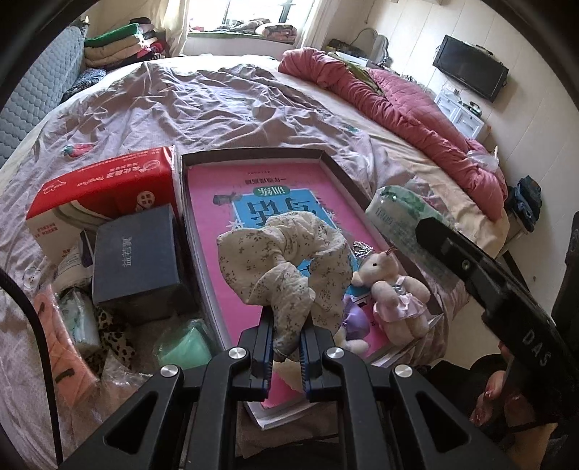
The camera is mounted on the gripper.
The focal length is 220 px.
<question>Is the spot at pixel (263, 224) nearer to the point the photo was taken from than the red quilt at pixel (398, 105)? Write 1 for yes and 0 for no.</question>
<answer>1</answer>
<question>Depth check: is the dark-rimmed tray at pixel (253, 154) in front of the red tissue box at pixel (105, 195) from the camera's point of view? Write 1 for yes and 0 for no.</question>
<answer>0</answer>
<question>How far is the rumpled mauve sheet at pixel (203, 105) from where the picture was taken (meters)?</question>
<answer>0.424 m</answer>
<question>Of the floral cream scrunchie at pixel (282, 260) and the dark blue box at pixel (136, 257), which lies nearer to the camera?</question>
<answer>the floral cream scrunchie</answer>
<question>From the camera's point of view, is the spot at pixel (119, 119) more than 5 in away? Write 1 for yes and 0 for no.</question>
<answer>1</answer>
